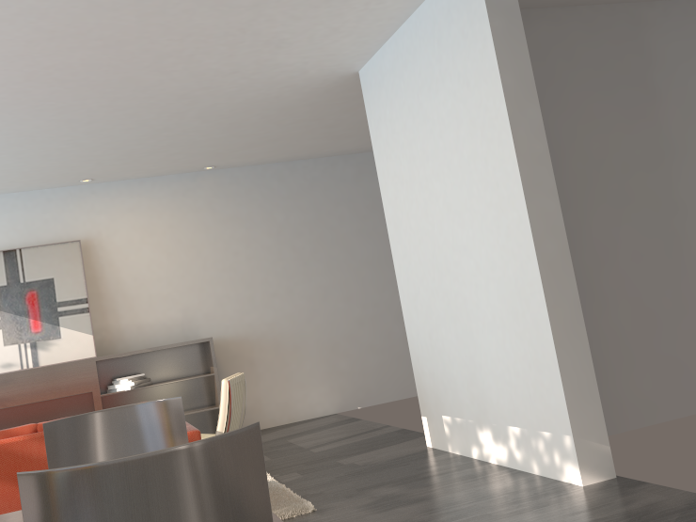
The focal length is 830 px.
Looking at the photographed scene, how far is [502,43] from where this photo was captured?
4840 mm

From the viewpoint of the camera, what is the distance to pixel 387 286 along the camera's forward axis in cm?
1056

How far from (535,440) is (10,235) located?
6619 millimetres

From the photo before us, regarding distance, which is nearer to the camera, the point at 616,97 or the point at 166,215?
the point at 616,97

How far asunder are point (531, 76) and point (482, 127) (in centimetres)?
44

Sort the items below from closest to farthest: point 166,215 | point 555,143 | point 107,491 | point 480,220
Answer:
point 107,491 < point 480,220 < point 555,143 < point 166,215

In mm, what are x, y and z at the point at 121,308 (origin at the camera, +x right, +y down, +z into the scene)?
(-2594, 547, 9585)

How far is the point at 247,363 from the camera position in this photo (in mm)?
9935

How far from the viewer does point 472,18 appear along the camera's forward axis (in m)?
5.01

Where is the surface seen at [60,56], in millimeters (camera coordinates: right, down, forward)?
(-1901, -1350, 5448)

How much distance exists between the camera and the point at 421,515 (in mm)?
4646

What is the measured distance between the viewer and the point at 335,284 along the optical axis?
10362 mm

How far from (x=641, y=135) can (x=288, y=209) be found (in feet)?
16.3

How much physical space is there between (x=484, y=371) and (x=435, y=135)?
1639mm

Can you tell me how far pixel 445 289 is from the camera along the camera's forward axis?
6.00 meters

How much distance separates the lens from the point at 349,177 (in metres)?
10.6

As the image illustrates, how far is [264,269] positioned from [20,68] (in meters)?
4.95

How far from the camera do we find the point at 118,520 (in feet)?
5.04

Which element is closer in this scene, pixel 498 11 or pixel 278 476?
pixel 498 11

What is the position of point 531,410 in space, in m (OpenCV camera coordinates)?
(1.11, 0.90, 5.07)

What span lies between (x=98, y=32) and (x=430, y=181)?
2.46 metres

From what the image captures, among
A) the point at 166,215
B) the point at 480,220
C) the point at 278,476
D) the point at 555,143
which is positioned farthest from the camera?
the point at 166,215

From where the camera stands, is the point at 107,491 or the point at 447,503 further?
the point at 447,503
